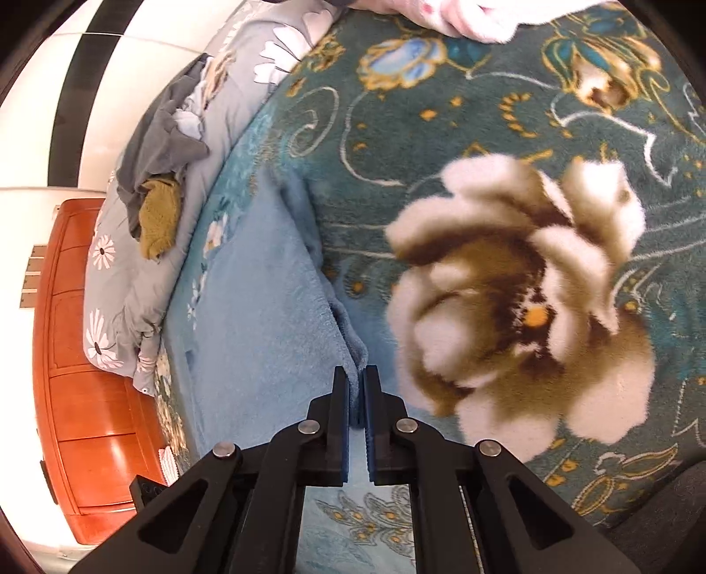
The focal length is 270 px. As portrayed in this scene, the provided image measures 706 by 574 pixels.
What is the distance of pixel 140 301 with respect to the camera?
0.50m

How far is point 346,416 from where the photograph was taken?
8.8cm

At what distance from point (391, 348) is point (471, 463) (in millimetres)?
91

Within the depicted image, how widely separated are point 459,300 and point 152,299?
1.997 ft

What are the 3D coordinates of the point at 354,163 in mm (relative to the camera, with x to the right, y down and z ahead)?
(2, -95, 170)

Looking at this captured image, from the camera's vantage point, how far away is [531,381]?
0.10 m

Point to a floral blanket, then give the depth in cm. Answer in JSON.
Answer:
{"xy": [486, 146], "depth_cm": 11.1}

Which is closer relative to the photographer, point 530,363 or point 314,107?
point 530,363

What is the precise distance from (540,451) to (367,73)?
272mm

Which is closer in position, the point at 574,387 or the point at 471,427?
the point at 574,387

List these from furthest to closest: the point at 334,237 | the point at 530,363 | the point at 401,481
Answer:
the point at 334,237 > the point at 530,363 > the point at 401,481

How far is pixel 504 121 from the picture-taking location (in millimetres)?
102

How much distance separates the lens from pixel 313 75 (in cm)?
20.2

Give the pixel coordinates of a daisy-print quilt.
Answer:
(110,283)

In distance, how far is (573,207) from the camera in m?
0.09

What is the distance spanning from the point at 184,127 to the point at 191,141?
3.2 centimetres

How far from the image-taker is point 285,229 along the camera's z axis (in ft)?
0.64

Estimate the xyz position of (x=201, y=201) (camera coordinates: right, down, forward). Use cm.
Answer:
(-23.2, -15.7, 35.4)

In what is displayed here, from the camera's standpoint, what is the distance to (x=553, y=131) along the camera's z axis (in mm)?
85
